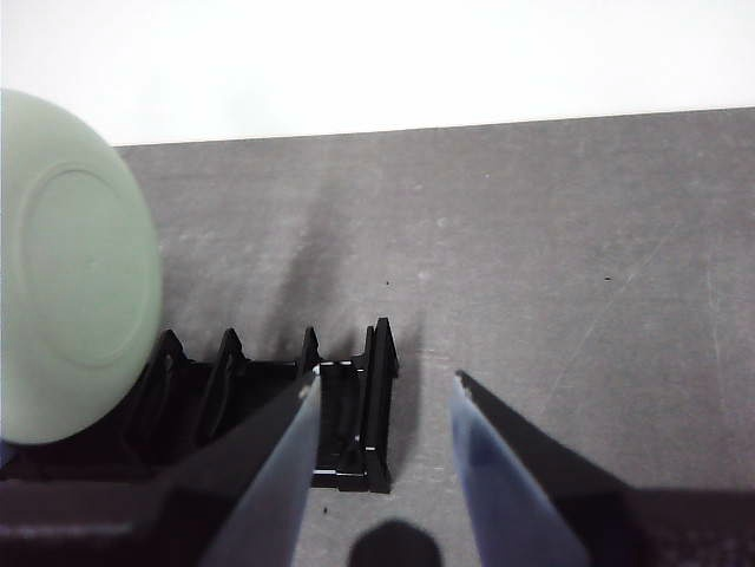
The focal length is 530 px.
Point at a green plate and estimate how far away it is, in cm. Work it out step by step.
Position in the image: (71, 266)
Endpoints: (81, 119), (81, 430)
Span in pixels = 430 − 119 = 311 px
Actual span ≈ 19.3 cm
Depth = focal length × actual span ÷ span in pixels = 530 × 19.3 ÷ 311 = 32.9 cm
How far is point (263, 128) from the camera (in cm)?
78.4
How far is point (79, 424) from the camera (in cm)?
33.0
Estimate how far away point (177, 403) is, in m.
0.483
